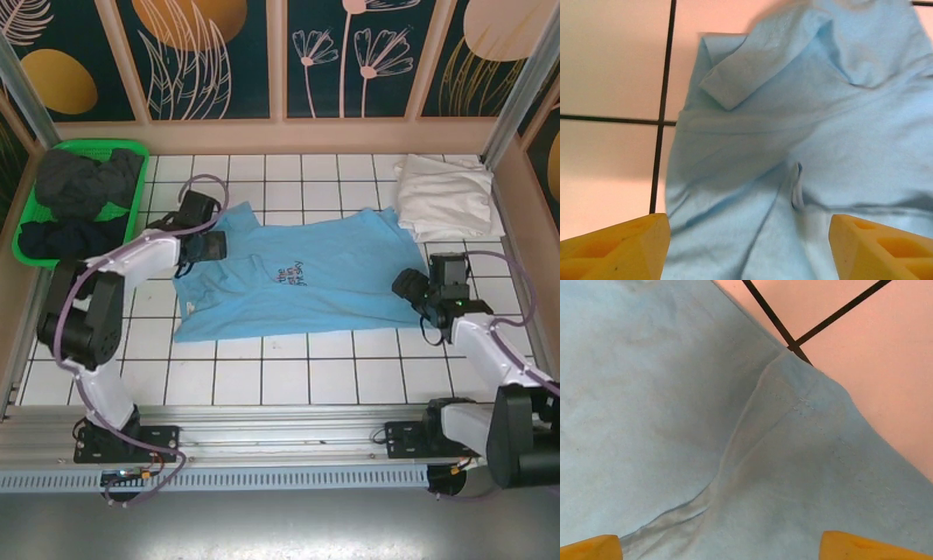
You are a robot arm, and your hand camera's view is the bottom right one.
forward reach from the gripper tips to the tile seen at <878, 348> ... 0.07 meters
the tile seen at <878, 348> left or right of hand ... right
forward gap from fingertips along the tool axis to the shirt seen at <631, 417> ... 0.11 meters
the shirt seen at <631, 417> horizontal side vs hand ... left
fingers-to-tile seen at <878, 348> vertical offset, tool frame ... up 0.06 meters
